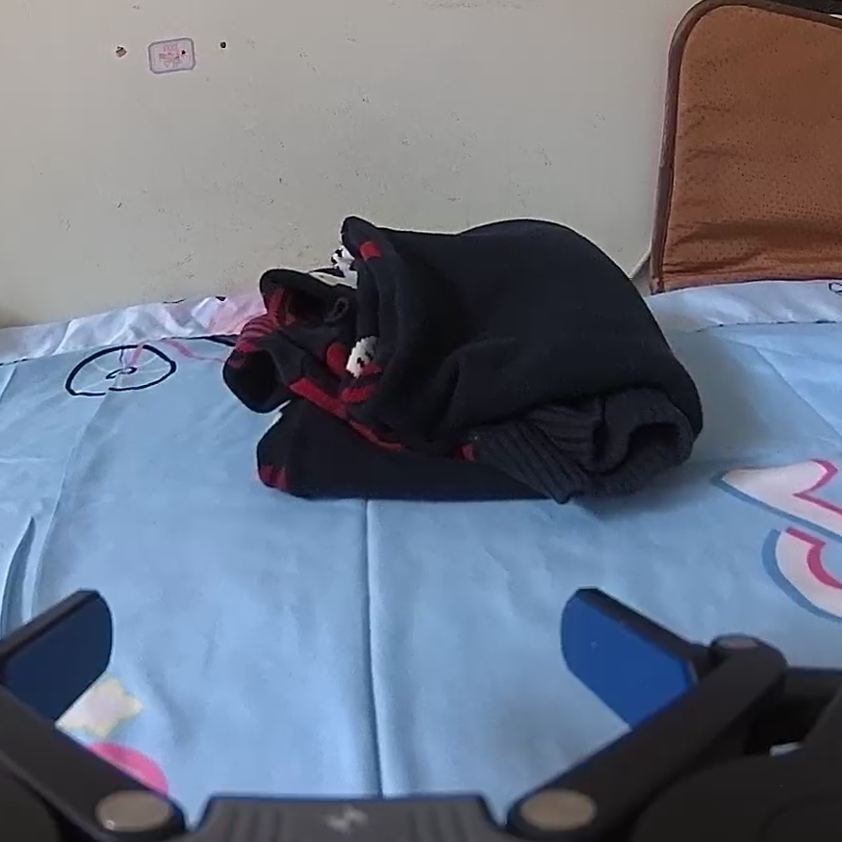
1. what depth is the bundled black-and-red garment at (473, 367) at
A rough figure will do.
It's about 0.29m away.
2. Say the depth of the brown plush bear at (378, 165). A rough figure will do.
I'd need a view that shows the brown plush bear, and this one doesn't.
